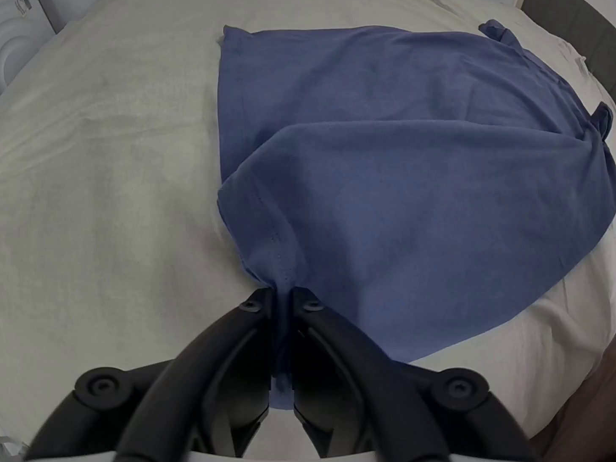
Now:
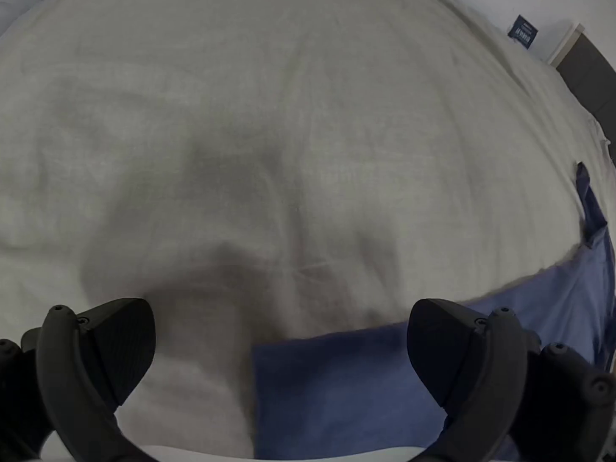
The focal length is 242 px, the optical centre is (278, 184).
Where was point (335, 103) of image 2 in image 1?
[259, 23]
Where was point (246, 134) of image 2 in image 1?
[213, 39]
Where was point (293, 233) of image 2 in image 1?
[230, 58]
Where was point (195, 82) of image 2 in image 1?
[190, 30]
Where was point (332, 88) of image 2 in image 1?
[259, 19]
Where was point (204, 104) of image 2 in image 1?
[194, 35]
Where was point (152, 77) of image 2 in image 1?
[168, 34]
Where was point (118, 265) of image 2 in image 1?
[153, 82]
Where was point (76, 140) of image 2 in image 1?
[131, 60]
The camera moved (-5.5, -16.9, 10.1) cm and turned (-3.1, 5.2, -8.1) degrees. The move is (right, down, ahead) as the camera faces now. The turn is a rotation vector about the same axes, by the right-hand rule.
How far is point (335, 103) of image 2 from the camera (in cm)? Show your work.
Match in image 1: (259, 23)
Lens distortion: too large to triangulate
Depth by eye ≈ 15.0 cm
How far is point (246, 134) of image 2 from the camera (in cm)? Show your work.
Match in image 1: (213, 39)
Lens distortion: too large to triangulate
Depth by eye ≈ 13.0 cm
